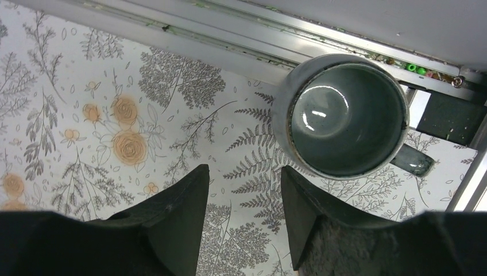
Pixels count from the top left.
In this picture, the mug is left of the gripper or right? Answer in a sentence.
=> To center on the mug, the arm must translate right.
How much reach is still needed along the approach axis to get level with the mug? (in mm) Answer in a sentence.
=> Counting only the direction the gripper points, the mug is ahead of the jaw tips by 91 mm.
